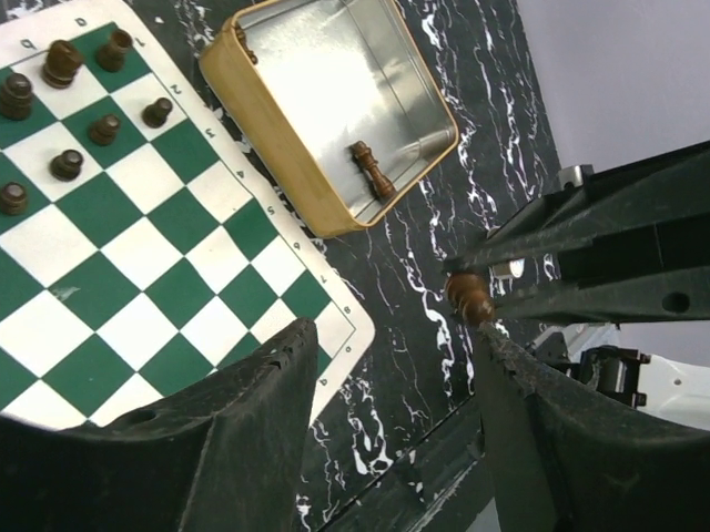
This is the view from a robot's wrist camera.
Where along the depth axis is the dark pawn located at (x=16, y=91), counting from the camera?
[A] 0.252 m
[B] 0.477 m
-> [A] 0.252 m
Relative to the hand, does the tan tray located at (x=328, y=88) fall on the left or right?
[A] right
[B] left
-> [B] left
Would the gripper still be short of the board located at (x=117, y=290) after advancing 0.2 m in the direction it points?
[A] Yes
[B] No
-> [B] No
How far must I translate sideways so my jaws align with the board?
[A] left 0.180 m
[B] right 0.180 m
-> [A] left 0.180 m
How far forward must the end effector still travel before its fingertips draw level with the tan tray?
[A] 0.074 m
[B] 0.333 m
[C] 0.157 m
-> [B] 0.333 m
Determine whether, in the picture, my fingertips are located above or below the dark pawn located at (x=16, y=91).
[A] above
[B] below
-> [B] below
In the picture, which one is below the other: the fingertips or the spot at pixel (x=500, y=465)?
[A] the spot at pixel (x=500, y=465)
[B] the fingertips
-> [A] the spot at pixel (x=500, y=465)
